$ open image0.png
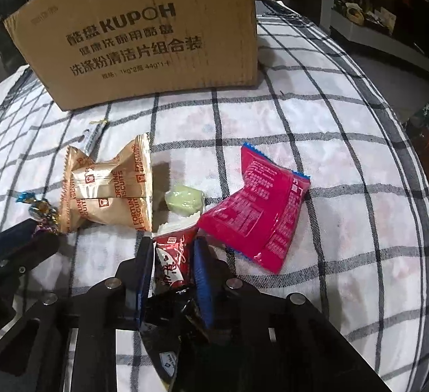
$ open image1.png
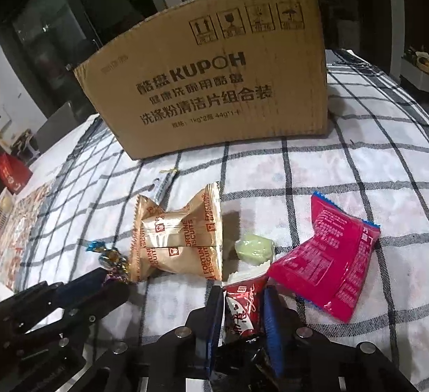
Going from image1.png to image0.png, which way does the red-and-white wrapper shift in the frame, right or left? left
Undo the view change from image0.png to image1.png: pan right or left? right
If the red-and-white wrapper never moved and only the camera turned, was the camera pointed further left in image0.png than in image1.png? no
